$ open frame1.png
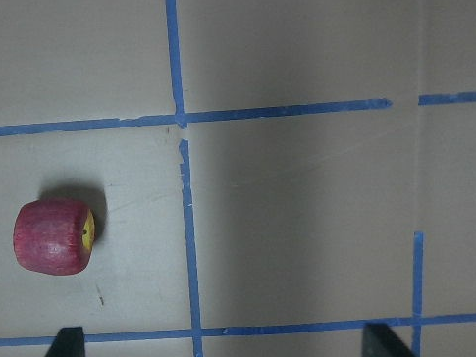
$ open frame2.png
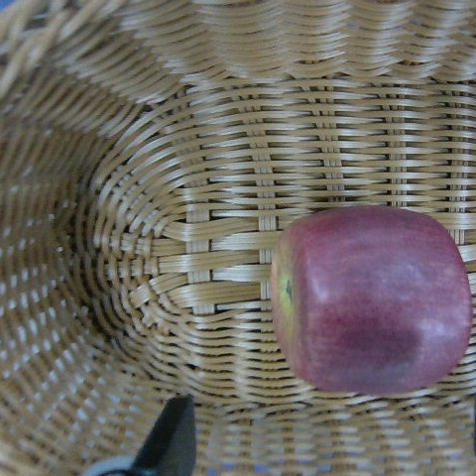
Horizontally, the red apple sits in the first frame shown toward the left.
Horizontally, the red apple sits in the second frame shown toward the right.
